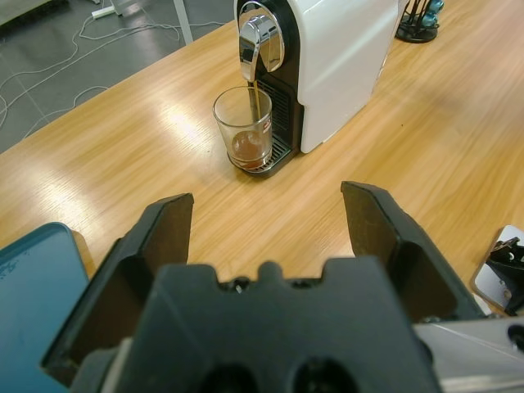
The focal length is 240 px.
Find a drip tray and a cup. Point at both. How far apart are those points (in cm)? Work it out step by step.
Drip tray: pixel (281, 149), depth ≈ 37.0 cm
Cup: pixel (242, 114), depth ≈ 34.0 cm
Difference across the image ≈ 6.9 cm
Depth difference = 37.0 − 34.0 = 3.0 cm
Distance = √(difference across the image² + depth difference²) = √(6.9² + 3.0²) = 7.5 cm
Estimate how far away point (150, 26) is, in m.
2.10
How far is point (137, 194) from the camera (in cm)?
37.4
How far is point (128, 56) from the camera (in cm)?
189.7
